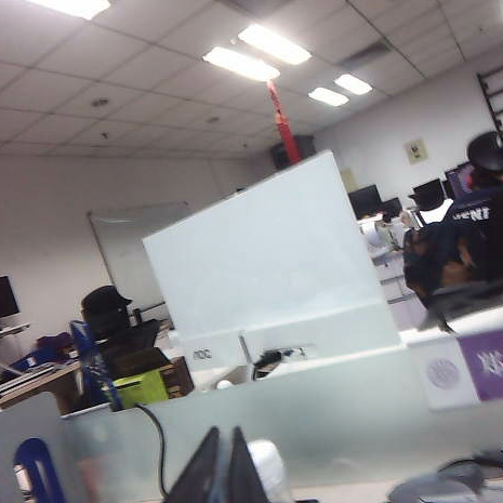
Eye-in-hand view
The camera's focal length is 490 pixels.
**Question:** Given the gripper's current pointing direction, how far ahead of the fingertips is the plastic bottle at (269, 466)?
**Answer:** ~0.163 metres

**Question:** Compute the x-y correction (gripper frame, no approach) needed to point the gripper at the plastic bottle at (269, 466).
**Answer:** 0.005 metres right; 0.251 metres down

